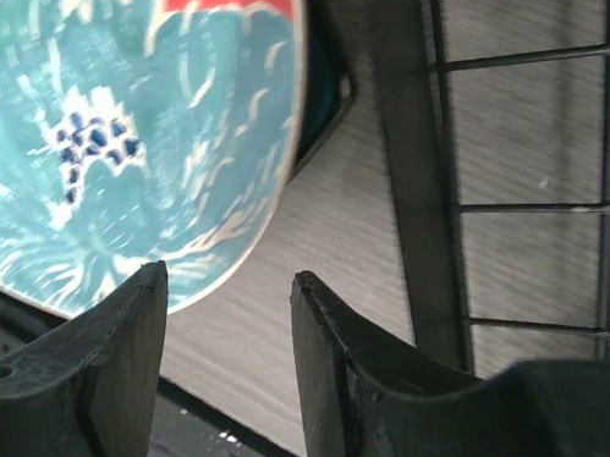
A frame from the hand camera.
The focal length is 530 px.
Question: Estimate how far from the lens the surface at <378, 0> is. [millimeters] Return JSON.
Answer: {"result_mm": 135}

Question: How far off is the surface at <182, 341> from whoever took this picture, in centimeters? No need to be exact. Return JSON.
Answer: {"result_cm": 24}

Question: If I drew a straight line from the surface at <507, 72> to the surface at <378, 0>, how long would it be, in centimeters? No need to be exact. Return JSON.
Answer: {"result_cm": 4}

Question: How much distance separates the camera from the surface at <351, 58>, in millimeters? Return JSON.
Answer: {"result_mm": 153}

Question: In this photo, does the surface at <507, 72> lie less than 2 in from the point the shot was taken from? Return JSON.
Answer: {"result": false}

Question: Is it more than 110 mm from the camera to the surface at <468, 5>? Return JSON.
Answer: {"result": true}

